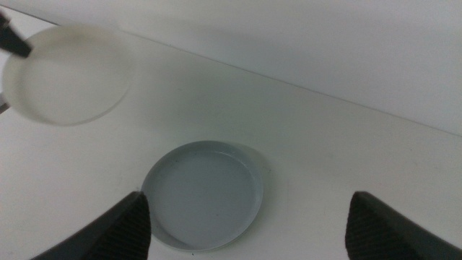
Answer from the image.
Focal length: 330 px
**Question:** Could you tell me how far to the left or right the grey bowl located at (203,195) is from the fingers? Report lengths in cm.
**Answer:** 5.1 centimeters to the left, approximately.

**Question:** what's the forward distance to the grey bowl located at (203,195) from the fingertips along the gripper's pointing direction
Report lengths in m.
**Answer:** The grey bowl located at (203,195) is 0.341 meters ahead.

